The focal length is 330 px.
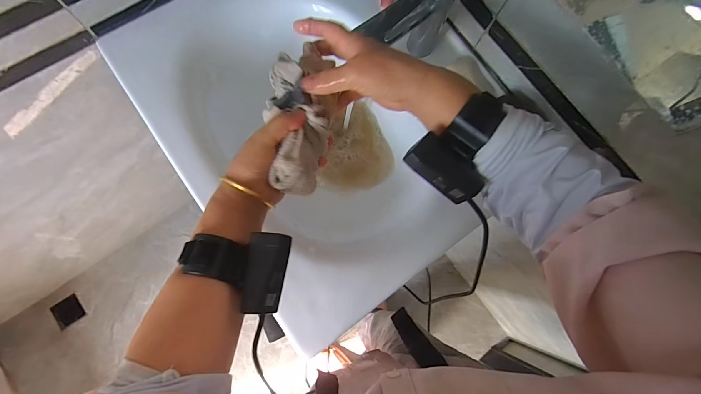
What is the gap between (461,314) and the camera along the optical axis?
1228 millimetres

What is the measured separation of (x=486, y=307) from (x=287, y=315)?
3.240 feet

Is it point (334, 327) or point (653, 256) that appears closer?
point (653, 256)

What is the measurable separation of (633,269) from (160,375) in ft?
1.075

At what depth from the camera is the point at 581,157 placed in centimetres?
26.0

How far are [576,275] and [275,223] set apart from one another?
38.1 cm

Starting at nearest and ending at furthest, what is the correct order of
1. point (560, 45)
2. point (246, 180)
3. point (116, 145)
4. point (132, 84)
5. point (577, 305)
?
point (577, 305), point (246, 180), point (560, 45), point (132, 84), point (116, 145)

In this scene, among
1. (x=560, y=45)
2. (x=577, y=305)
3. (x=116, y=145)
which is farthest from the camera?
(x=116, y=145)

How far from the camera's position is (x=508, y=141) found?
0.900 feet

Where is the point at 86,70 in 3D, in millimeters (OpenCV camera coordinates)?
(-446, -215, 551)

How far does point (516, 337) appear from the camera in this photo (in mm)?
1152

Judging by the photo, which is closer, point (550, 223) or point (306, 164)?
point (550, 223)

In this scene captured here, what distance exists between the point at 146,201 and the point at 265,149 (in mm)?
940

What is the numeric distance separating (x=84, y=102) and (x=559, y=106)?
0.803 m

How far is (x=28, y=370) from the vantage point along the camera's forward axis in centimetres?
111.6

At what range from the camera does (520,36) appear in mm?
452

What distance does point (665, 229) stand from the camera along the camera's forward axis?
0.727 feet

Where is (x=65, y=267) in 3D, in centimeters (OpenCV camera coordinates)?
(-92.7, 22.8, 105.9)

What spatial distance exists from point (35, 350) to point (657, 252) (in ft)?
5.429

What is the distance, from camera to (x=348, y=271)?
47.7 centimetres

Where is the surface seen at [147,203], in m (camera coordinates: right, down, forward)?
(-0.678, 0.022, 1.087)

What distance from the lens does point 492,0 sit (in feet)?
1.491
